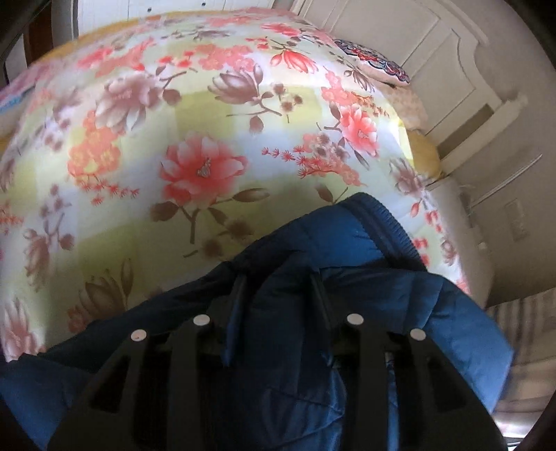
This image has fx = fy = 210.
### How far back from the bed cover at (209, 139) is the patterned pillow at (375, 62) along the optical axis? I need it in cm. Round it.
35 cm

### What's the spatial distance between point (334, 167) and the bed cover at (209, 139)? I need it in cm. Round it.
15 cm

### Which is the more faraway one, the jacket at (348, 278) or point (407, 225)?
point (407, 225)

